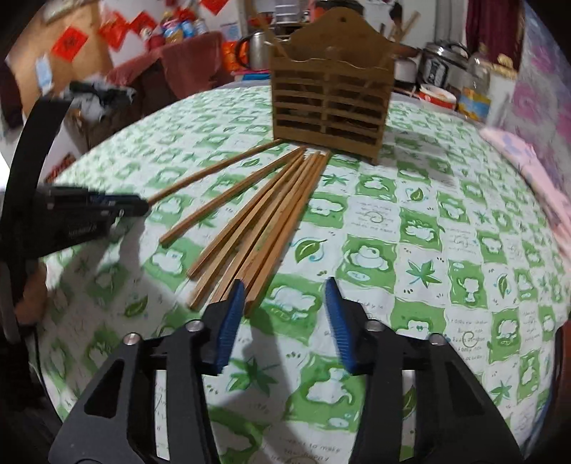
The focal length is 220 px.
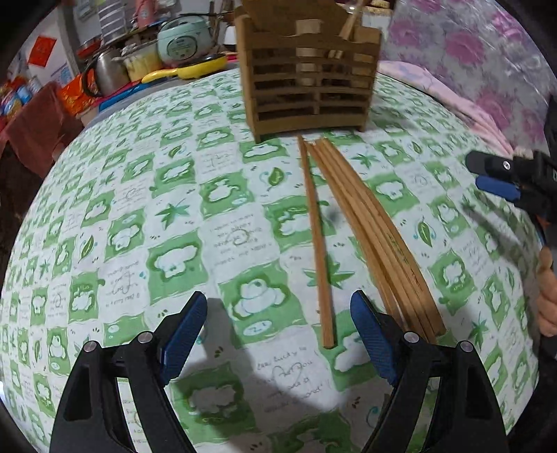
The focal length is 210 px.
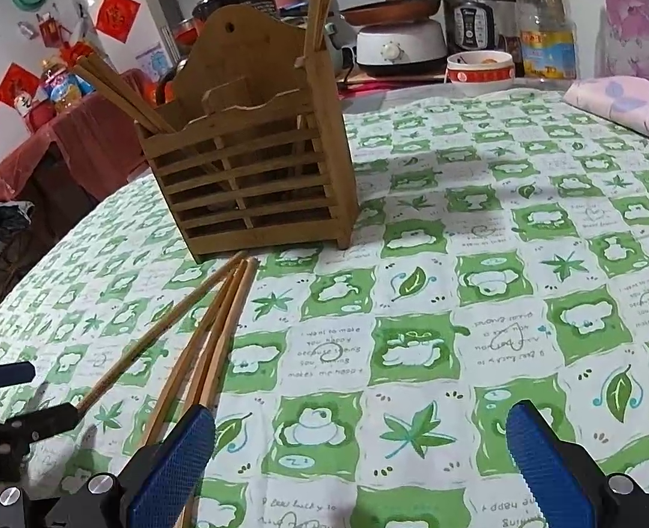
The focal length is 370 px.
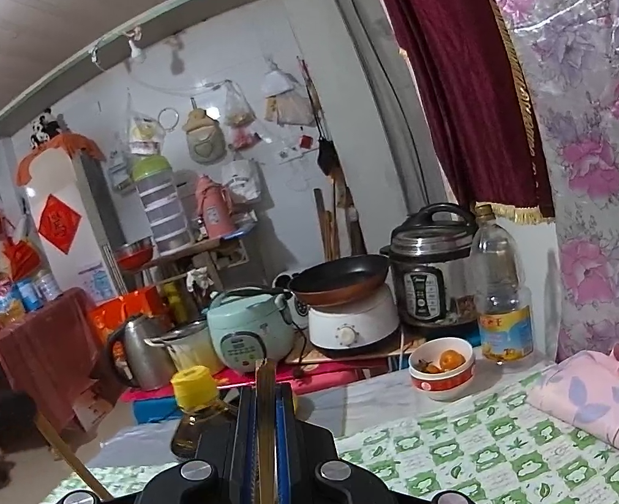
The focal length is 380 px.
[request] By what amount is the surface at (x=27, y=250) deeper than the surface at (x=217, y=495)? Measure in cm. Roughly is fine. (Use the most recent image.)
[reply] 230
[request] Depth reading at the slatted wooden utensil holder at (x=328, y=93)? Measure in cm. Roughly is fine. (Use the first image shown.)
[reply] 21
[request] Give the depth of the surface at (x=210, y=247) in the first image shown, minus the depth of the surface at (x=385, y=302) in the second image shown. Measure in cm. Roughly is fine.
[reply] 4
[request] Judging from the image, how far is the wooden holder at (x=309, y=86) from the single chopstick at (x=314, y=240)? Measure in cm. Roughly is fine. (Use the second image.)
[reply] 15
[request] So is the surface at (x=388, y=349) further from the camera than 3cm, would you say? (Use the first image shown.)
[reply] Yes
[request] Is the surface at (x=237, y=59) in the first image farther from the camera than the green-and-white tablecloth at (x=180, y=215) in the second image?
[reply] Yes
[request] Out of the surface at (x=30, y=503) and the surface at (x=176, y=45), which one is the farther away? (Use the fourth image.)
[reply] surface at (x=176, y=45)
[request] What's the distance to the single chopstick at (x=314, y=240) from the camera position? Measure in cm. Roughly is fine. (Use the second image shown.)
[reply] 14
